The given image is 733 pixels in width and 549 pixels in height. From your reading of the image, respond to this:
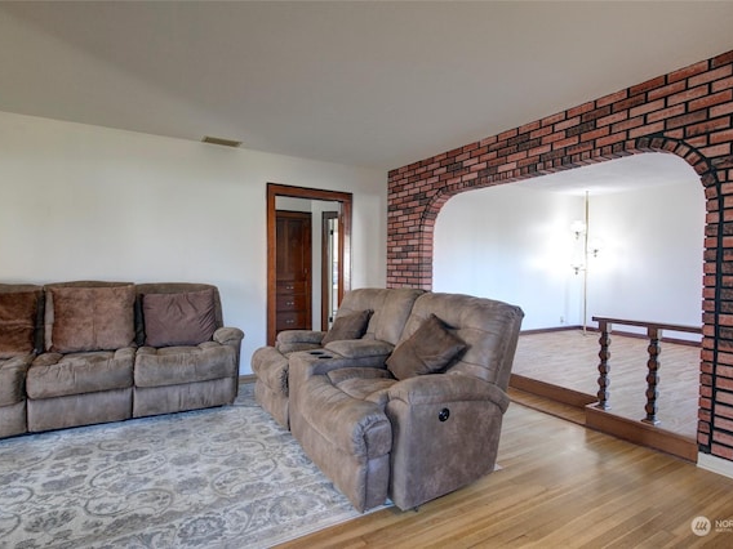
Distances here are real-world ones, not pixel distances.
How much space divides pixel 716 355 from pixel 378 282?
144 inches

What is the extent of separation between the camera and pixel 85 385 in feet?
9.38

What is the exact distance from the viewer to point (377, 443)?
1.88 m

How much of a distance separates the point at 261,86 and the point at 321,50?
69 centimetres

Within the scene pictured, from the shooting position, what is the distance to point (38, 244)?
11.7 ft

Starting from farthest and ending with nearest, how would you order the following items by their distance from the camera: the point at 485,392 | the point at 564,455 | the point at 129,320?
the point at 129,320
the point at 564,455
the point at 485,392

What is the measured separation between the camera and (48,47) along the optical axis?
240cm

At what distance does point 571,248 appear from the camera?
7085mm

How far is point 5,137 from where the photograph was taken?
3.42 meters

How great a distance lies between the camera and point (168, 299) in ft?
12.0

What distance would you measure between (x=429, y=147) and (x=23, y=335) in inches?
154

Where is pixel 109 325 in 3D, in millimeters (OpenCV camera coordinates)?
(-2102, 416, 3335)

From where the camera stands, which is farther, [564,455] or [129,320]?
[129,320]

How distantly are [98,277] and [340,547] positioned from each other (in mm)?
3330

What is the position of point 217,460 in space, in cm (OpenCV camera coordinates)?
(-91, 114, 249)

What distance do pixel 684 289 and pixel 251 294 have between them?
609cm

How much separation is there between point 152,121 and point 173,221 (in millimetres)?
955

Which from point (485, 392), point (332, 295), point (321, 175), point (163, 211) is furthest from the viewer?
point (332, 295)

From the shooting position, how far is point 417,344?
2.49 meters

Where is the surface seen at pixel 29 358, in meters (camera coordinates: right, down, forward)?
(-2.43, 0.61, 2.95)

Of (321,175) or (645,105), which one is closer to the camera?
(645,105)

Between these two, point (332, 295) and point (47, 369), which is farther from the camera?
point (332, 295)

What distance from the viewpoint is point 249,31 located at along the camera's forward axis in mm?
2190
